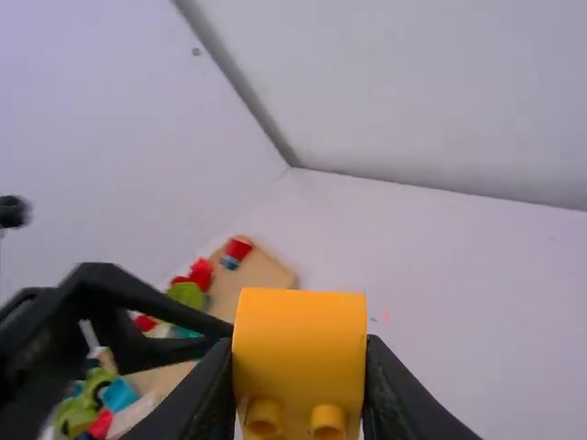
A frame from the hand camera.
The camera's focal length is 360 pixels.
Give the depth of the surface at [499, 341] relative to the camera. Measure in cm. 25.6 centimeters.
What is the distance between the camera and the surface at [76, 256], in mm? 665 millimeters.
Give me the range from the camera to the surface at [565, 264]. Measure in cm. 27.3 centimeters.
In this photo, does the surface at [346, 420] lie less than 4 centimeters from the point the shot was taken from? Nope.
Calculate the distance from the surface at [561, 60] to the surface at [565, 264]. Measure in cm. 15.1 centimeters.
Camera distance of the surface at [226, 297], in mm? 537 millimeters.
